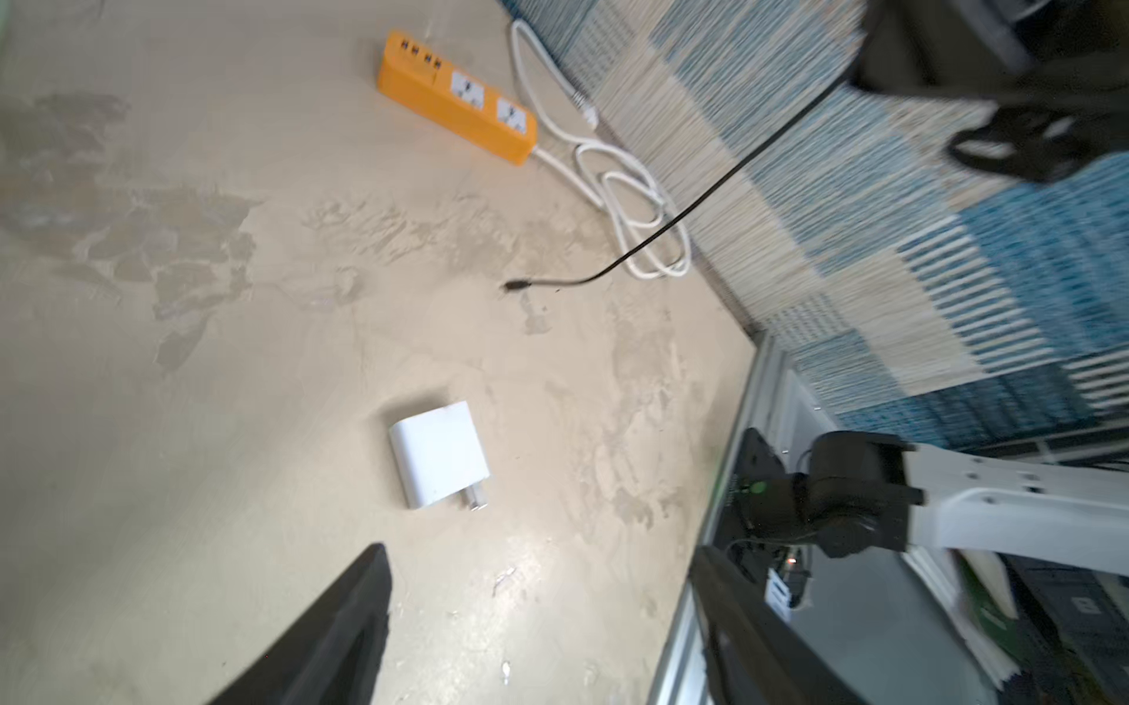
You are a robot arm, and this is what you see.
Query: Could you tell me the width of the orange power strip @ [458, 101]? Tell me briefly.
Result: 5.9 centimeters or so.
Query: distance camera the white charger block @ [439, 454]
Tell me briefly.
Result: About 25.5 centimeters from the camera.
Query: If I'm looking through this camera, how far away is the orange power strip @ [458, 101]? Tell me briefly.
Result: Its depth is about 38.7 centimeters.
